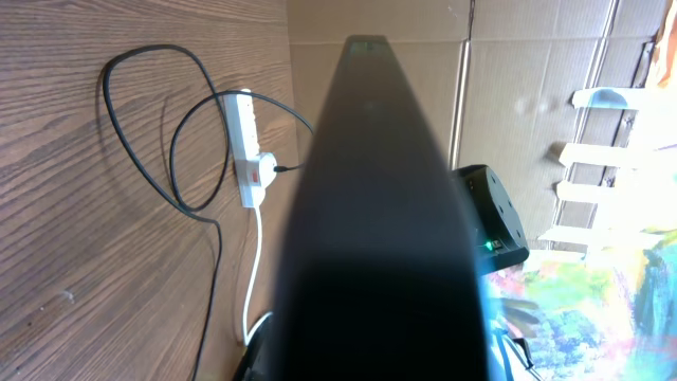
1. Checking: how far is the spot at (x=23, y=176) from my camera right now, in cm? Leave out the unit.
24.3
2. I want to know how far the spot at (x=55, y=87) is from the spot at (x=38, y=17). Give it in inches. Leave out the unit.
1.9
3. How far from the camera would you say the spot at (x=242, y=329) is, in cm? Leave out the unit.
62.6
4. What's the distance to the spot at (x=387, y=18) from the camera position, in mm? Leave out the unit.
810
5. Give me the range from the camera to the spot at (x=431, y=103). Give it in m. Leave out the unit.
0.876
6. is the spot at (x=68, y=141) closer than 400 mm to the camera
Yes
